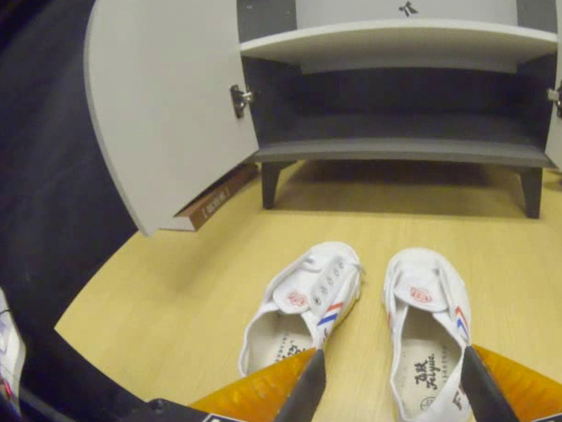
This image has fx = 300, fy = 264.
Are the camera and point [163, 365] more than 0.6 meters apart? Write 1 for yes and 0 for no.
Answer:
0
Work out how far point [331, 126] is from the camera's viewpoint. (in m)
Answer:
0.519 meters
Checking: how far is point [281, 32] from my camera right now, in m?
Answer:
0.493 meters
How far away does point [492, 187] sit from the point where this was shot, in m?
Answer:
0.423 meters
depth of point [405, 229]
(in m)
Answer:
0.385 meters
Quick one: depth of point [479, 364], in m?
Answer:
0.093 meters
